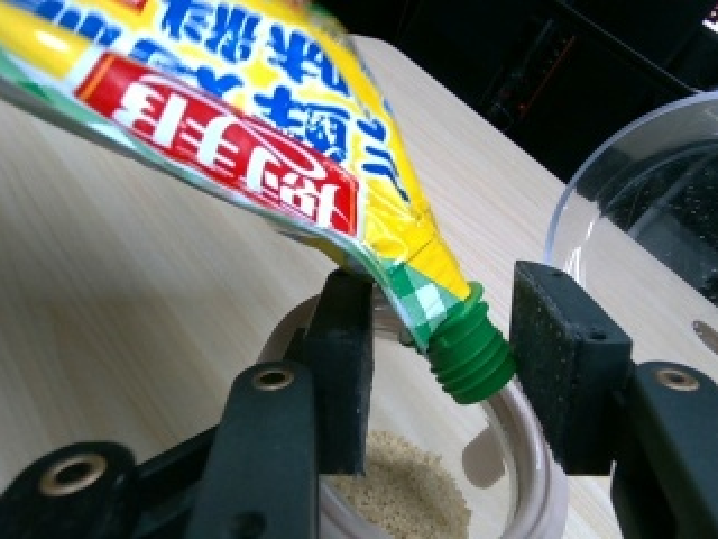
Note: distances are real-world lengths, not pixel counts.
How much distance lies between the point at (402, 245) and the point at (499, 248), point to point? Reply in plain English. Roughly 323 millimeters in a straight line.
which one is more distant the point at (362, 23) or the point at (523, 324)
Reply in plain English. The point at (362, 23) is further away.
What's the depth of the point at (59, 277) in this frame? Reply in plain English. Close to 215 millimeters.
